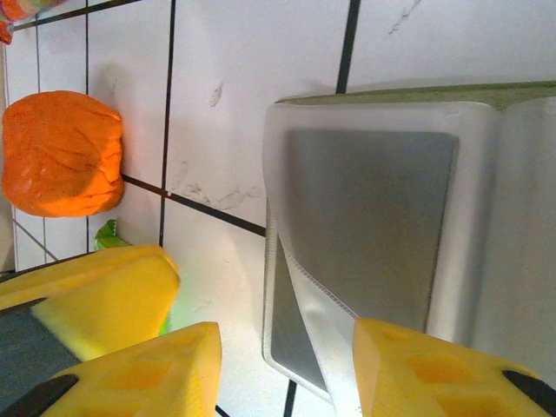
Which is further into the scene, point (492, 305) or point (314, 243)?
The more distant is point (314, 243).
Point (245, 195) — depth?
The depth is 145 millimetres.
So how far away from us is point (533, 244) in this picture?
I'd estimate 73 millimetres.
Point (120, 255) and point (440, 351): which is further from the camera?
Point (120, 255) is farther.
Roughly how far is point (314, 243) from point (120, 255) in the actual scene?
I get 68 millimetres.
distance from camera to point (496, 71)?
Somewhere near 84 millimetres.
how far point (533, 244) from point (440, 351)
Roughly 31 millimetres.
